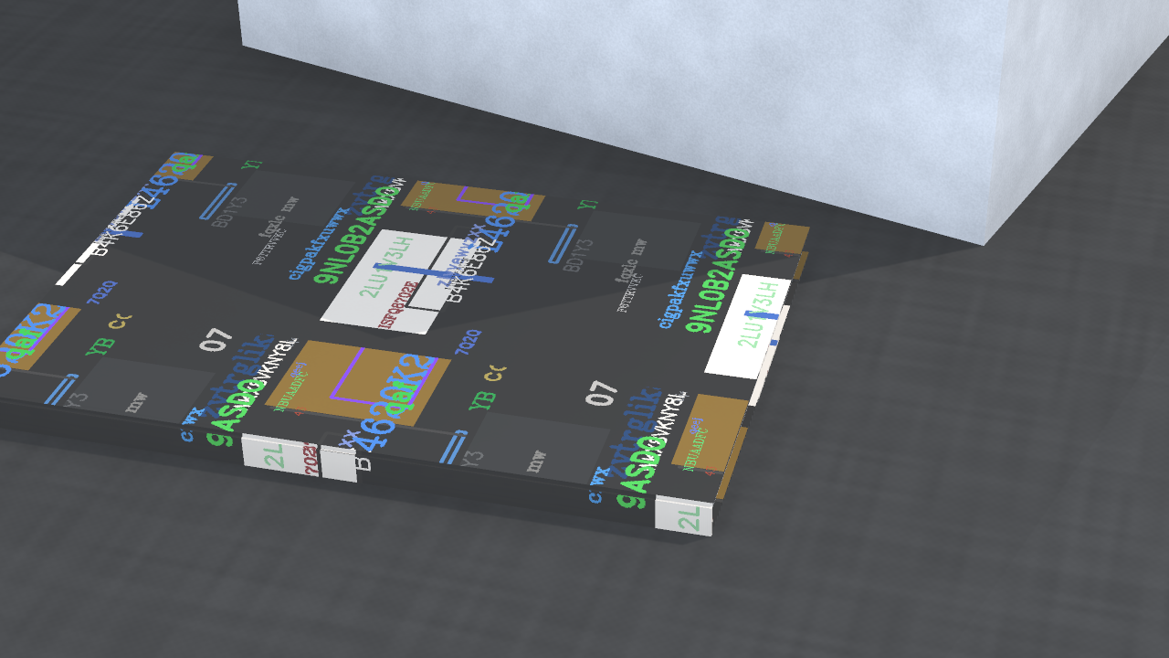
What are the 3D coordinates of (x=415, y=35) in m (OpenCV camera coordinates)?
(-0.060, -0.105, 0.763)

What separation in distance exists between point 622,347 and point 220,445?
11.7cm

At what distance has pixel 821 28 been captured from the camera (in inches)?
26.44

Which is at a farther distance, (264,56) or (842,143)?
(264,56)

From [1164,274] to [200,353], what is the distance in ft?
0.968

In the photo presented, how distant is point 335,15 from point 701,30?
15.4cm

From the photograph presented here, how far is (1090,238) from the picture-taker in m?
0.681

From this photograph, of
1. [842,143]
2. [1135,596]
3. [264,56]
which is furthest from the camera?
[264,56]

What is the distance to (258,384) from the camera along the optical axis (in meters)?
0.599

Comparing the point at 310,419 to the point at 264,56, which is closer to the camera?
the point at 310,419

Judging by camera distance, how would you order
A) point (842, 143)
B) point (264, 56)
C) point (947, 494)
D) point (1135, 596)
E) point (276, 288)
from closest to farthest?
point (1135, 596)
point (947, 494)
point (276, 288)
point (842, 143)
point (264, 56)

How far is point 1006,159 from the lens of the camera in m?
0.674

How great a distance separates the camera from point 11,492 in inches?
22.65

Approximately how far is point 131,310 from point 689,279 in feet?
0.546

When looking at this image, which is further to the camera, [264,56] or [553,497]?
[264,56]

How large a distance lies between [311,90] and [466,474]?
0.256 meters

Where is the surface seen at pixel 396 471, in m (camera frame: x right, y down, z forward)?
(-0.050, 0.038, 0.571)

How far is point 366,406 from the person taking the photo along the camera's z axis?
0.589 meters

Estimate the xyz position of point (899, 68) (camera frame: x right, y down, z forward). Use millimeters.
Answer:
(98, -81, 663)

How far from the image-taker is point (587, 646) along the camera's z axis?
1.704 feet

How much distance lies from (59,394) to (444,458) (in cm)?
11.4

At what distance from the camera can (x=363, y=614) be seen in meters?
0.531

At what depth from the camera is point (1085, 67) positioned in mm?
722
